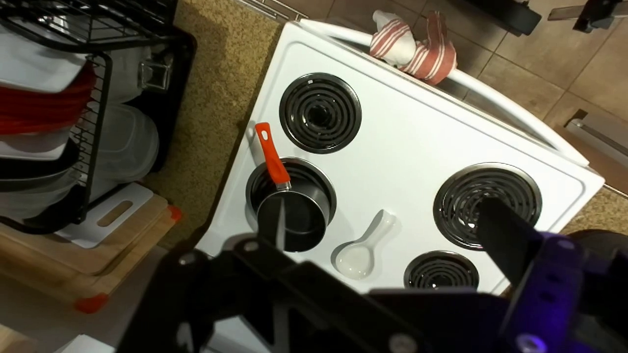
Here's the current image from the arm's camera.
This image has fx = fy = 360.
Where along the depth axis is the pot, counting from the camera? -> approx. 0.916 meters
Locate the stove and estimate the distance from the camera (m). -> <392, 152>, 0.823 meters
